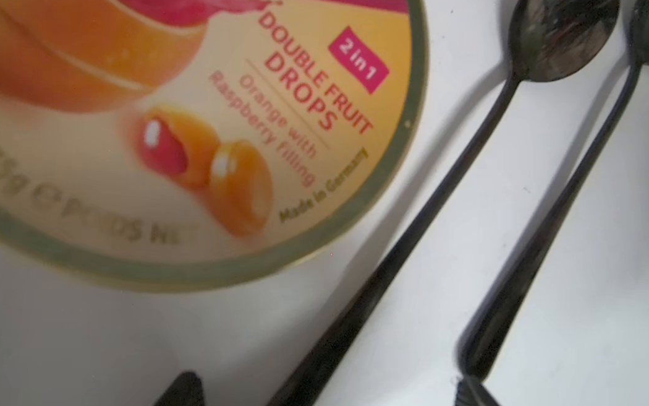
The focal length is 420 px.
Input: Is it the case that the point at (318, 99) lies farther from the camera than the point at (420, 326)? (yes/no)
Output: no
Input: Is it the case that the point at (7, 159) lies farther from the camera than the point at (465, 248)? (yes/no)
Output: no
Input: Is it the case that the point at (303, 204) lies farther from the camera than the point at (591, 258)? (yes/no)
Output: no
